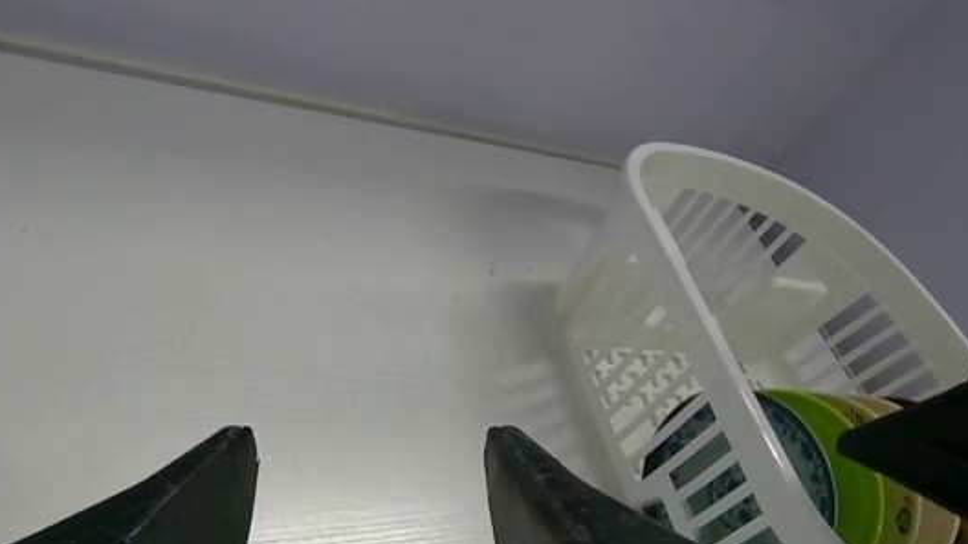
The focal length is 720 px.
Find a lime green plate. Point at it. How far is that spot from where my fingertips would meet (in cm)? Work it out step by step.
Where the fingertips would meet: pixel (367, 438), depth ≈ 14.9 cm
Lime green plate: pixel (857, 486), depth ≈ 43.9 cm
Ahead = object depth − fingertip depth = 43.9 − 14.9 = 29.0 cm
Right of the fingertips ≈ 29.1 cm
Down from the fingertips ≈ 6.2 cm
Distance = √(ahead² + right² + down²) = √(29.0² + 29.1² + 6.2²) = 41.5 cm
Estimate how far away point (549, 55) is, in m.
0.720
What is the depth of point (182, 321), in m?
0.484
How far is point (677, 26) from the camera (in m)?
0.726
